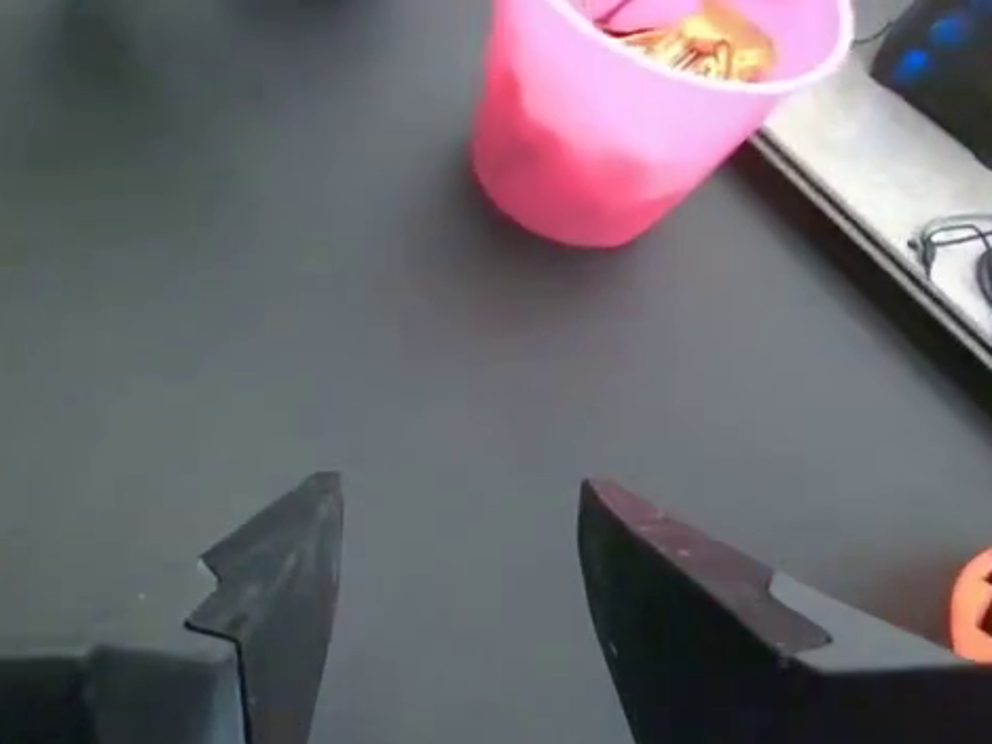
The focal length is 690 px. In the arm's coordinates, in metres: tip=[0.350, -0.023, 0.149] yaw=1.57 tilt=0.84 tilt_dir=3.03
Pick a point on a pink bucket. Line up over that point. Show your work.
Pink bucket: at (644, 104)
Going straight down, the gripper lands at: (376, 628)
Offset right in the image: about 0.087 m
Offset up in the image: about 0.175 m
Image right, in the arm's axes = (cos(yaw), sin(yaw)) = (cos(1.57), sin(1.57)) = (0.001, 1.000)
Image up, in the arm's axes = (-sin(yaw), cos(yaw)) = (-1.000, 0.001)
Move = offset right * image right + offset up * image up = 0.087 * (0.001, 1.000) + 0.175 * (-1.000, 0.001) = (-0.175, 0.087) m
New position = tip + move = (0.350, -0.023) + (-0.175, 0.087) = (0.175, 0.064) m
Distance to move = sqrt((-0.175)^2 + 0.087^2) = 0.195 m
Lined up already (within 0.02 m)? 0.195 >= 0.02, so no
